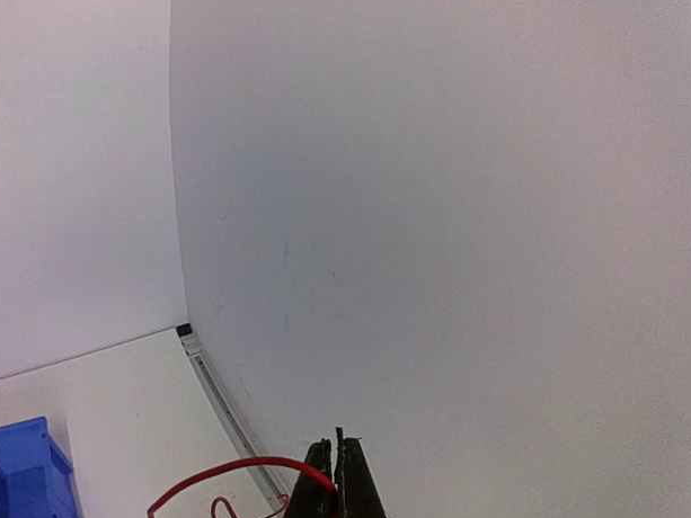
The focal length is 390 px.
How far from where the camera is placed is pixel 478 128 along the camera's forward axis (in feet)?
0.565

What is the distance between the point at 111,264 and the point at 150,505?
0.431m

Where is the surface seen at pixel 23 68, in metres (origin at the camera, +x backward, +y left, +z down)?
(-0.380, 0.469, -0.282)

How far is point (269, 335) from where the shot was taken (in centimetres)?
43.1

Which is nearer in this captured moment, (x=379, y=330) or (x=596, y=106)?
(x=596, y=106)

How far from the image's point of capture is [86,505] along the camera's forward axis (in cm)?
41.9

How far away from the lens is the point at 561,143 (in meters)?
0.141

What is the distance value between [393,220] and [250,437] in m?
0.532

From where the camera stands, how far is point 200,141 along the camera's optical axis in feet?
1.584

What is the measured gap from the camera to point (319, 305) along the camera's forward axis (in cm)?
32.8

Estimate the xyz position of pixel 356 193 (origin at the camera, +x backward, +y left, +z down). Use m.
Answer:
(-0.257, -0.008, -0.044)

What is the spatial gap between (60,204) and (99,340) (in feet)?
1.024

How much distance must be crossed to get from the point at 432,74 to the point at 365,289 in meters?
0.151

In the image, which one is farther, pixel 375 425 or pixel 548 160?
pixel 375 425

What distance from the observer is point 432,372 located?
0.237 m

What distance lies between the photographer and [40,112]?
0.430m

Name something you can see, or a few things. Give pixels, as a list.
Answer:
- red wire (254,460)

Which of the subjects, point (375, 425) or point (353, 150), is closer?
point (353, 150)
